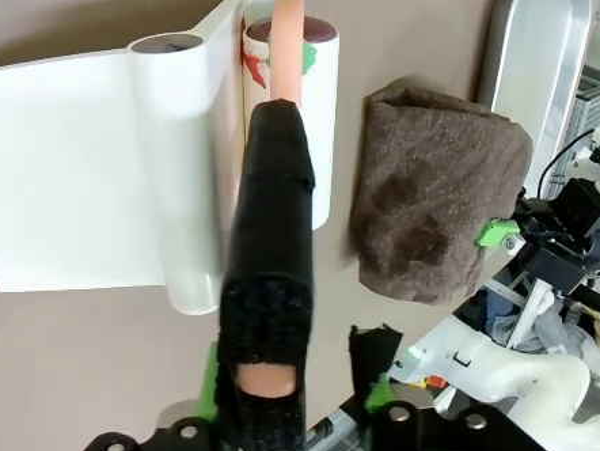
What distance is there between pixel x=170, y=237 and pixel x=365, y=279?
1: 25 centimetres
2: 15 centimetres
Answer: 1
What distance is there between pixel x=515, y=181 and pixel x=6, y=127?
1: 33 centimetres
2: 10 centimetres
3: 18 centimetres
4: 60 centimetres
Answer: 1
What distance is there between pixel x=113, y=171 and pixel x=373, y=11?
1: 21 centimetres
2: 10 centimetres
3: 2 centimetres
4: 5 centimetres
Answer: 1
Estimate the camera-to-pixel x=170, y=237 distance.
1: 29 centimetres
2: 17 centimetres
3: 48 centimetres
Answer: 2
